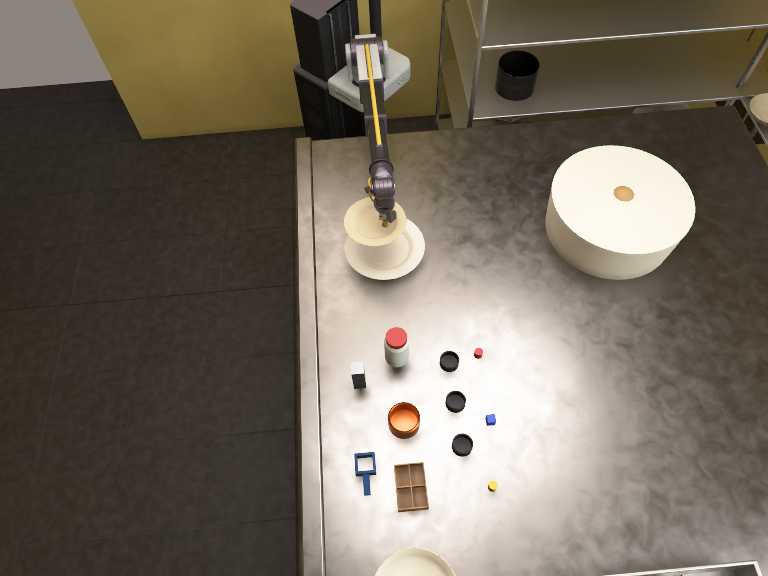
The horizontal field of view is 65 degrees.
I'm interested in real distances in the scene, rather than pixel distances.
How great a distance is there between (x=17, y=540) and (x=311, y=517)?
1697mm

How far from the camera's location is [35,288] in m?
3.304

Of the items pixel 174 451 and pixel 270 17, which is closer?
pixel 174 451

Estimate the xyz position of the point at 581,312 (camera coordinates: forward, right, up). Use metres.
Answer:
(2.091, 0.683, -0.085)

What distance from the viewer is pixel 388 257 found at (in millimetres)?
2227

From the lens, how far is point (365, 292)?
7.080 feet

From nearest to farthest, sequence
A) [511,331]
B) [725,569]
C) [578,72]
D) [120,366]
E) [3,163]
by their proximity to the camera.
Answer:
[725,569], [511,331], [578,72], [120,366], [3,163]

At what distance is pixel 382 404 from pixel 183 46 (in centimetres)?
245.4

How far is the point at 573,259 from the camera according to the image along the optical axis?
215.9cm

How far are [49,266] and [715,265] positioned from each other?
3.289 metres

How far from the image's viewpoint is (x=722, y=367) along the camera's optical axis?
1.971m

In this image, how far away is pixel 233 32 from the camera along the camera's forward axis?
3279mm

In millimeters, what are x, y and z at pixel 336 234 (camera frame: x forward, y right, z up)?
(2295, -180, 203)

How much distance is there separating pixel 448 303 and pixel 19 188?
9.763 ft

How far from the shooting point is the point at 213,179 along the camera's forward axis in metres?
3.676

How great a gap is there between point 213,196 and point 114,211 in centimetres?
58.3

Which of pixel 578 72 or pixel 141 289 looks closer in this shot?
pixel 578 72

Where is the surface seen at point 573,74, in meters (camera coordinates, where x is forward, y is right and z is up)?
(2.807, 0.880, 0.991)

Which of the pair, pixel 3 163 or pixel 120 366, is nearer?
pixel 120 366

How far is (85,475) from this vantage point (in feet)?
9.079

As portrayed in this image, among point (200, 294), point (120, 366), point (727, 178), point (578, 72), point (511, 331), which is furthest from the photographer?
point (200, 294)

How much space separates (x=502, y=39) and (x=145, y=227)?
2.250m

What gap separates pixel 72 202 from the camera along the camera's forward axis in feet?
11.857
